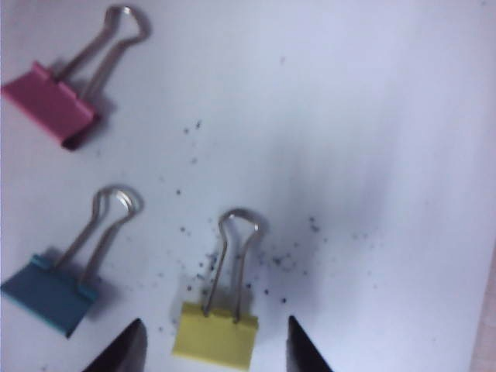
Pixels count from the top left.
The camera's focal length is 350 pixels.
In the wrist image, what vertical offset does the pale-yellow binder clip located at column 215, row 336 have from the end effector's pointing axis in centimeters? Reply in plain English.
I'd say 2.0 cm down.

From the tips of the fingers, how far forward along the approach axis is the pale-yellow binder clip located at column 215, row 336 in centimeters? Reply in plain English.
The pale-yellow binder clip located at column 215, row 336: 1.0 cm.

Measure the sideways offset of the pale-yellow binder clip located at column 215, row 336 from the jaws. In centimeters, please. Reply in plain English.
My estimate is 0.3 cm to the left.

